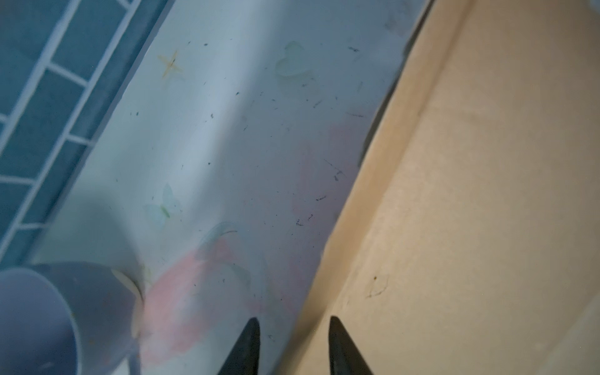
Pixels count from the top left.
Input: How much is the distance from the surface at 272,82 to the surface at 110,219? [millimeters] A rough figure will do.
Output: 233 mm.
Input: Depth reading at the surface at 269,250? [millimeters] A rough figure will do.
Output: 210 mm.
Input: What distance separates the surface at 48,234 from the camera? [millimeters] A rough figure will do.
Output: 261 mm.
